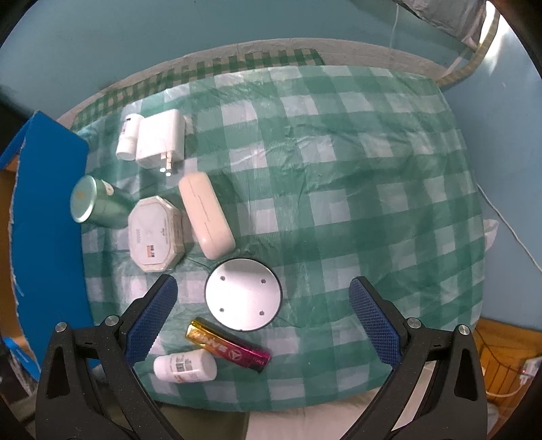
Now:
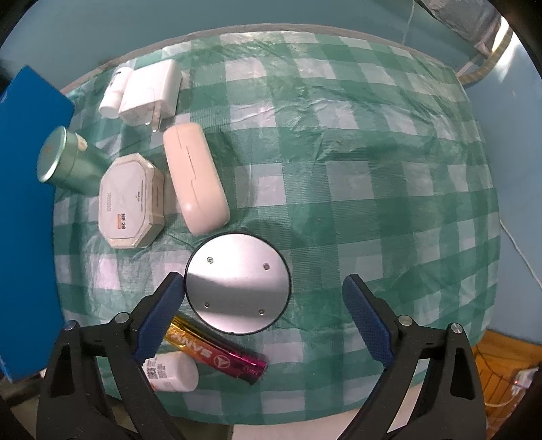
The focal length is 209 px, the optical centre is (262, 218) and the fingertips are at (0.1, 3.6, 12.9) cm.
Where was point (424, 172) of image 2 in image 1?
[399, 191]
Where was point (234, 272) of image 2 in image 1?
[240, 286]
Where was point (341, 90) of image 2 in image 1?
[322, 125]
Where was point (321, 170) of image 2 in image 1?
[305, 201]
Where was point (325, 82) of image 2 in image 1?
[308, 119]
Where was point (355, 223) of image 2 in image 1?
[335, 242]
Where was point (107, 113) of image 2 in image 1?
[124, 156]
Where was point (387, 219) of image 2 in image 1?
[363, 236]
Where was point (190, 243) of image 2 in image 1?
[207, 265]
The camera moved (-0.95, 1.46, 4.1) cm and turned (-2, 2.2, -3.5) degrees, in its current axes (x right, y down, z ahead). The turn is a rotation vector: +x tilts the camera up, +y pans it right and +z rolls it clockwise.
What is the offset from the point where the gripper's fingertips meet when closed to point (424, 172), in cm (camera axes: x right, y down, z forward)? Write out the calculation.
Match in image 1: (399, 191)
Lens distortion: too large to triangulate
Estimated depth ≈ 13.9 cm
Right of the camera ≈ 14.2 cm
Down from the camera ≈ -4.0 cm
From the fingertips = (right, down, depth) − fingertips = (14.2, -4.0, 13.9) − (0.1, 3.6, 12.9) = (14.1, -7.6, 1.0) cm
Between the fingers? no
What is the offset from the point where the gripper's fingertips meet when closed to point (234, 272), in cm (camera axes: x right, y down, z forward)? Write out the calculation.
Match in image 1: (240, 286)
Lens distortion: small
Corrected for the turn = (240, 286) rotated by (2, -2.2, 3.5) degrees = (228, 277)
Parallax in x = 228 − 234 = -6 px, too small to triangulate
Estimated depth ≈ 10.7 cm
Right of the camera = (x − centre x) × depth / focal length = (234 − 262) × 10.7 / 209 = -1.4 cm
Down from the camera = (y − centre y) × depth / focal length = (272 − 218) × 10.7 / 209 = 2.8 cm
From the fingertips = (right, down, depth) − fingertips = (-1.4, 2.8, 10.7) − (0.1, 3.6, 12.9) = (-1.5, -0.8, -2.2) cm
Between the fingers? maybe
